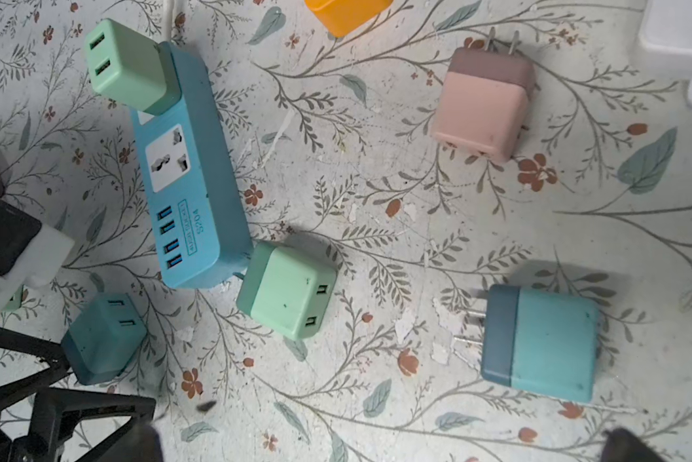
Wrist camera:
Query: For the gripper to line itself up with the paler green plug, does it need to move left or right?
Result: left
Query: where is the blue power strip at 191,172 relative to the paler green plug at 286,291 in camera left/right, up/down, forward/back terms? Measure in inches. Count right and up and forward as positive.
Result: -2.7, 2.5, 1.5
